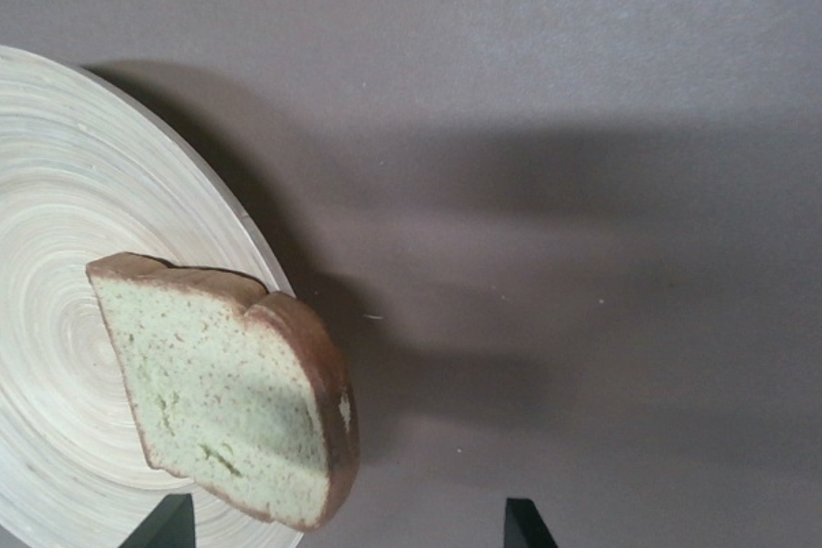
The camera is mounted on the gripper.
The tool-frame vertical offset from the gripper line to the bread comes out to 1.8 cm up.
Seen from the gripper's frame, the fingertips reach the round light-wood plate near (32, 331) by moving 20.1 cm left, 3.4 cm up and 15.5 cm forward.
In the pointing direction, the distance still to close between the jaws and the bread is 6.5 cm.
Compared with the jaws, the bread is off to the left.
